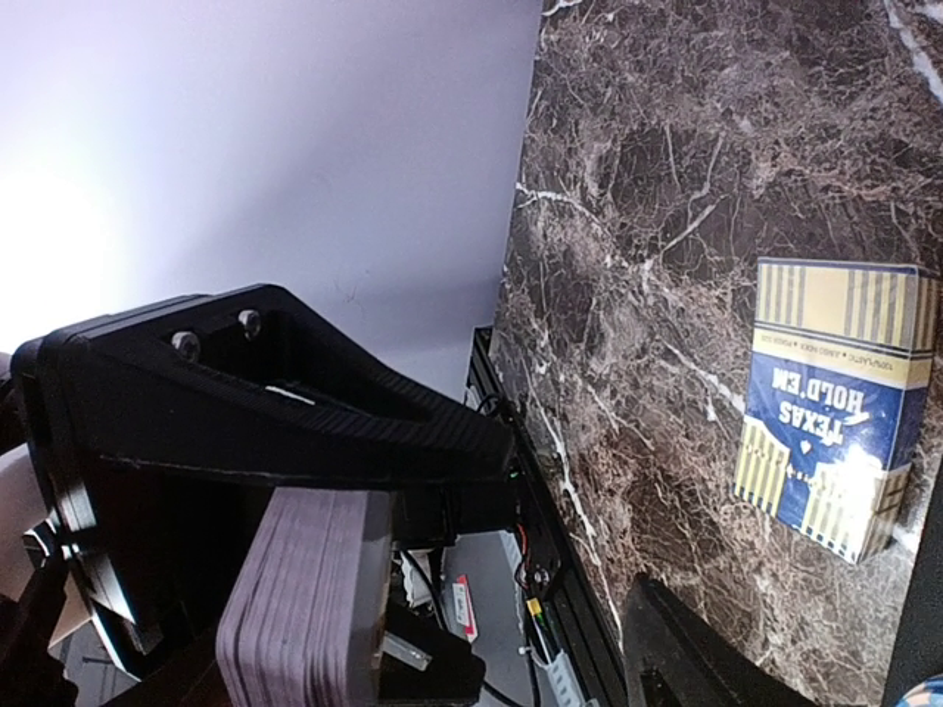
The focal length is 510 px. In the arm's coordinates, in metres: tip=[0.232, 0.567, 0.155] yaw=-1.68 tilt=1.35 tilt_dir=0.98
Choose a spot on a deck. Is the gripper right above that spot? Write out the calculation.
Deck: at (302, 604)
Where the gripper would land: (459, 610)
Gap right in the image ≈ 0.035 m (measured parallel to the ground, though from here the point appears left of the landing spot)
Gap up in the image ≈ 0.021 m
Image right, in the arm's axes = (cos(yaw), sin(yaw)) = (cos(-1.68), sin(-1.68)) = (-0.109, -0.994)
Image up, in the arm's axes = (-sin(yaw), cos(yaw)) = (0.994, -0.109)
Move = gap right * image right + gap up * image up = 0.035 * (-0.109, -0.994) + 0.021 * (0.994, -0.109) = (0.017, -0.037) m
Goal = tip + move = (0.232, 0.567) + (0.017, -0.037) = (0.249, 0.530) m
Length of the move = sqrt(0.017^2 + (-0.037)^2) = 0.041 m
Lined up (within 0.02 m)? 0.041 >= 0.02, so no
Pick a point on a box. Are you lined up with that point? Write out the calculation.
Box: at (833, 405)
Where the gripper would land: (459, 610)
Gap right in the image ≈ -0.002 m
Gap up in the image ≈ 0.036 m
Image right, in the arm's axes = (cos(yaw), sin(yaw)) = (cos(-1.68), sin(-1.68)) = (-0.109, -0.994)
Image up, in the arm's axes = (-sin(yaw), cos(yaw)) = (0.994, -0.109)
Move = gap right * image right + gap up * image up = -0.002 * (-0.109, -0.994) + 0.036 * (0.994, -0.109) = (0.036, -0.002) m
Goal = tip + move = (0.232, 0.567) + (0.036, -0.002) = (0.268, 0.565) m
Length of the move = sqrt(0.036^2 + (-0.002)^2) = 0.036 m
Lined up (within 0.02 m)? 0.036 >= 0.02, so no
